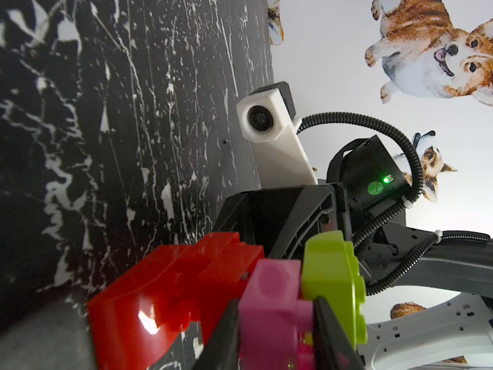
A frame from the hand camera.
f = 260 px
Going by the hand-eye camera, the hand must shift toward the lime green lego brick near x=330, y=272 up.
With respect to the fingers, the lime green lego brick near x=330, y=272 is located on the right.
